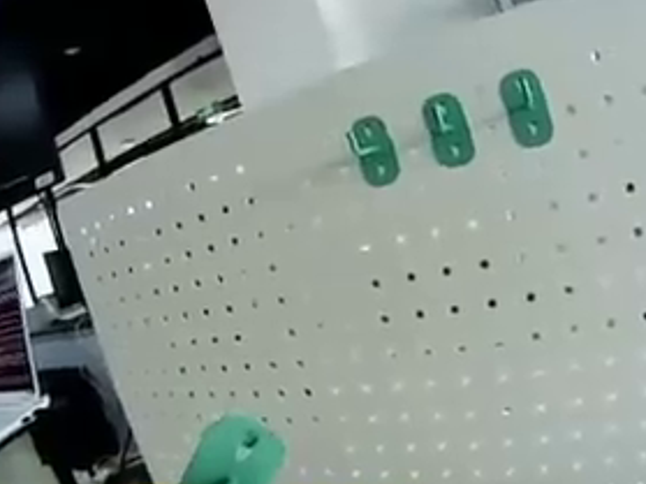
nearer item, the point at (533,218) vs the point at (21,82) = The point at (533,218).
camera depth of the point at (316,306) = 14in.
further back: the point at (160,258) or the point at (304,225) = The point at (160,258).
